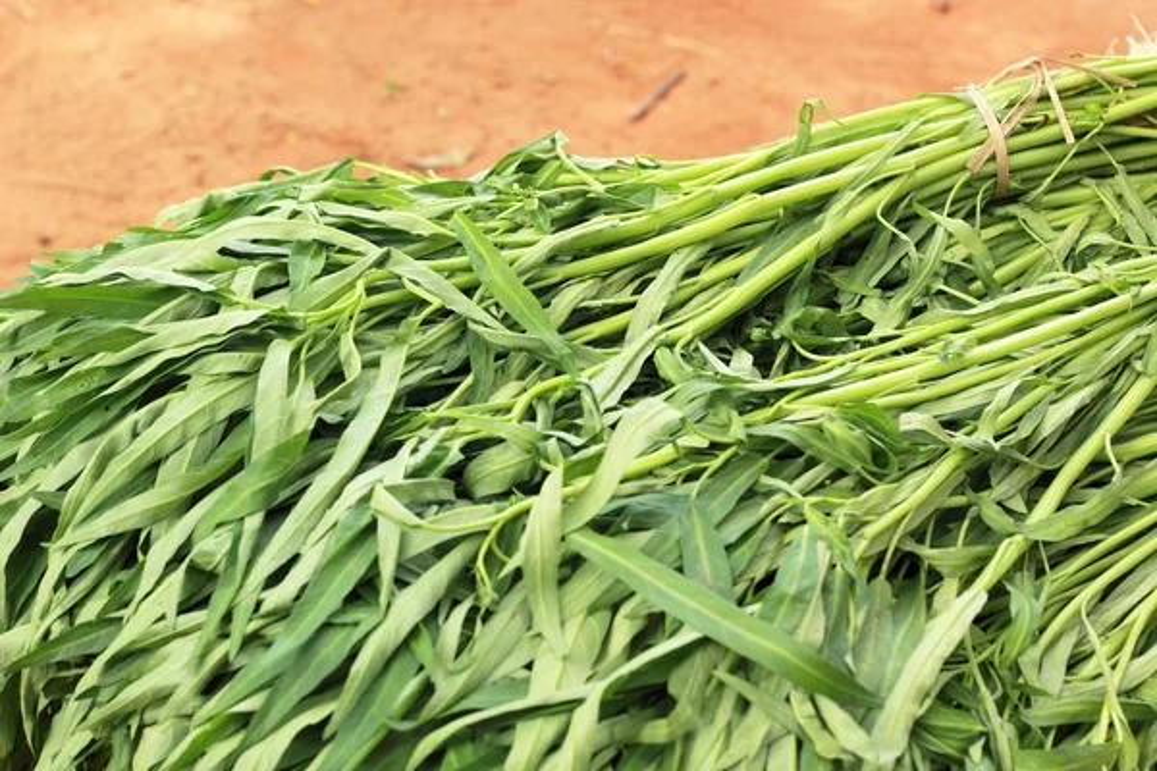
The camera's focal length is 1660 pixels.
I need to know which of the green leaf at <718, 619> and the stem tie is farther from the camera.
Probably the stem tie.
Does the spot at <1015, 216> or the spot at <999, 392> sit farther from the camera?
The spot at <1015, 216> is further away.
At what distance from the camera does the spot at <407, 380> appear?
Its depth is about 0.620 metres.
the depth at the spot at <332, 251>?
Depth: 0.660 metres.
